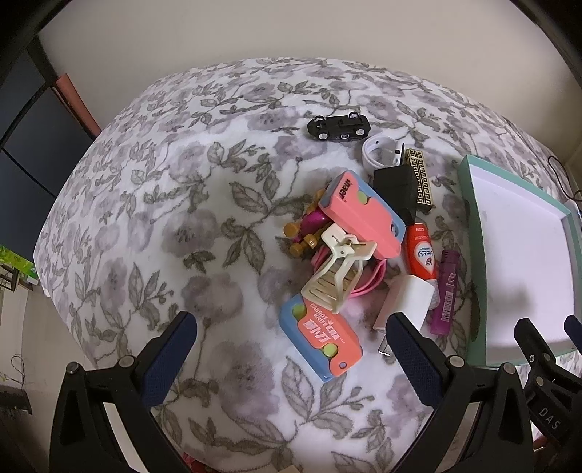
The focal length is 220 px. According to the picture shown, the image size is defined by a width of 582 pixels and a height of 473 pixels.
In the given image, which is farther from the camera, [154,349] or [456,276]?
[456,276]

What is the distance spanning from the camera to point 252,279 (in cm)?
19.3

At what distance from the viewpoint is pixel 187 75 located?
0.432 m

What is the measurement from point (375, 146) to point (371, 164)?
0.048 m

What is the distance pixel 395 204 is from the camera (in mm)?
168

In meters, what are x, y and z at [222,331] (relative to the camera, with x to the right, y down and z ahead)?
(-0.058, 0.070, 0.178)

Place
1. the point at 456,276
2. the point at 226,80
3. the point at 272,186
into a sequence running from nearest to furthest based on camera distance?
the point at 456,276 < the point at 272,186 < the point at 226,80

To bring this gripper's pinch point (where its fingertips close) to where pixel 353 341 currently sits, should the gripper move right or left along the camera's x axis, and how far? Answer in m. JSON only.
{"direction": "right", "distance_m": 0.046}

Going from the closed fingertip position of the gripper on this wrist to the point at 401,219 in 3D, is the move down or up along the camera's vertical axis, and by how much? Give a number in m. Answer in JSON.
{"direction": "up", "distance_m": 0.061}

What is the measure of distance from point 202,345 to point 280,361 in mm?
72

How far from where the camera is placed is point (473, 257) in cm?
16.4

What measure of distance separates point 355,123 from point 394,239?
0.504 ft

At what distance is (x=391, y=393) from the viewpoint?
140mm

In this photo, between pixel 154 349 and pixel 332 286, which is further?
pixel 332 286

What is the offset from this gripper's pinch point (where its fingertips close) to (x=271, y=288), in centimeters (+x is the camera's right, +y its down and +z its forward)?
(-1.5, -0.2, 5.7)

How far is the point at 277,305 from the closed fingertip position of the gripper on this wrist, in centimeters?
5.3

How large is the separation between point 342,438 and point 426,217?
0.220m

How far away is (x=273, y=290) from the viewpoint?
187mm

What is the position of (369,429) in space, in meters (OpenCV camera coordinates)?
(0.065, 0.146, 0.131)

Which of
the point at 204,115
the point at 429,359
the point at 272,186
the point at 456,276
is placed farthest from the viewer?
the point at 204,115

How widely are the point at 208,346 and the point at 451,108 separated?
1.643ft

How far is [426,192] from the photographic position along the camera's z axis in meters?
0.189

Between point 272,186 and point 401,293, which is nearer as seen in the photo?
point 401,293

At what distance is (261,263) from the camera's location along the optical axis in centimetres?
19.8

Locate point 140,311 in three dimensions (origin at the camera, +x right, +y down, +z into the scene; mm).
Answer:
(-160, 65, 194)

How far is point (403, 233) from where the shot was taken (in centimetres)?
15.9

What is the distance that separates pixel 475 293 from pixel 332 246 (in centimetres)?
15.2
